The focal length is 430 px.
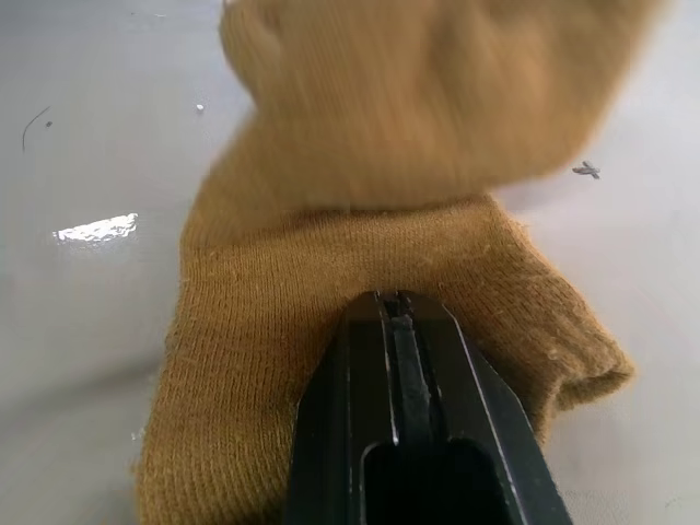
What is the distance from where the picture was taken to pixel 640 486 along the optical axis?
86 millimetres

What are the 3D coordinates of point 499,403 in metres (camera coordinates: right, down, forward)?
(0.023, 0.021, 0.063)

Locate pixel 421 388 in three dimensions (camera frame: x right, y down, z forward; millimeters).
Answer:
(12, 19, 65)

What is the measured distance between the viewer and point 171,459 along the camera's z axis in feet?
0.229

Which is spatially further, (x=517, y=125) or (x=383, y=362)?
(x=517, y=125)

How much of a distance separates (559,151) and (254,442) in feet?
0.332

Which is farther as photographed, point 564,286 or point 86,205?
point 86,205

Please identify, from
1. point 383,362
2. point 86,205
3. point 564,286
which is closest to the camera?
point 383,362

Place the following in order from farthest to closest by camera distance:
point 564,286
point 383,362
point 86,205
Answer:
point 86,205 > point 564,286 > point 383,362

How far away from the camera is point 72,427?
86 mm

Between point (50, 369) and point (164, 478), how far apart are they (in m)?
0.045

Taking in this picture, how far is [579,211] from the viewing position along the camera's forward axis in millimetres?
121

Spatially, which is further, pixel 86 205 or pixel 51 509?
pixel 86 205

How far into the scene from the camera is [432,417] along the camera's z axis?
0.201ft

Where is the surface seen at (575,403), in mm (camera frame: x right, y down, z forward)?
(46, 28, 85)

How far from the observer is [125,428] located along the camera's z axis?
0.086 meters

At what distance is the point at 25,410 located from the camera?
88mm

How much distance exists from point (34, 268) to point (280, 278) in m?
0.064

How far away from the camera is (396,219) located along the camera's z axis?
0.334ft

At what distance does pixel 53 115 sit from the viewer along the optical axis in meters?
0.133

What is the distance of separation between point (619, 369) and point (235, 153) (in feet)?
0.306

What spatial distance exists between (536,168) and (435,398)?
0.244ft

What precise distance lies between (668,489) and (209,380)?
0.309 ft
